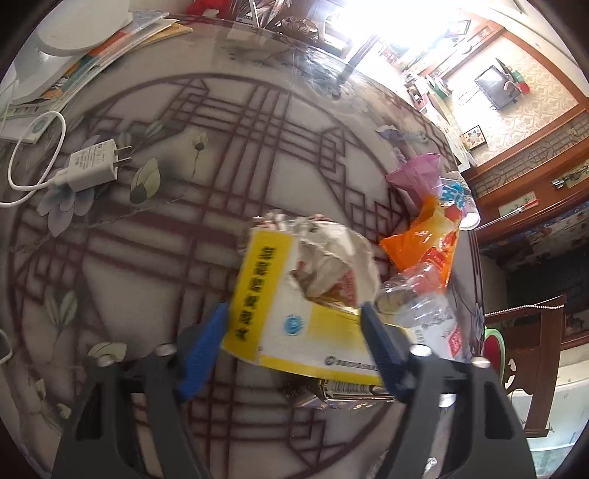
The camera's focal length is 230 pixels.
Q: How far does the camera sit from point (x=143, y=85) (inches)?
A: 6.3 in from the camera.
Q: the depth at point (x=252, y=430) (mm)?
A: I'd estimate 123 mm.
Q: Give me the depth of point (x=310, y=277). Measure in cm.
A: About 11.6 cm from the camera.
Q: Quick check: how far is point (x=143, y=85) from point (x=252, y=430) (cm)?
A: Roughly 34.6 cm in a straight line.
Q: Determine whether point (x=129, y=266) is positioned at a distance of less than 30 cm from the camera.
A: Yes.
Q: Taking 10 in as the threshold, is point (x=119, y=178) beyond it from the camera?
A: No.
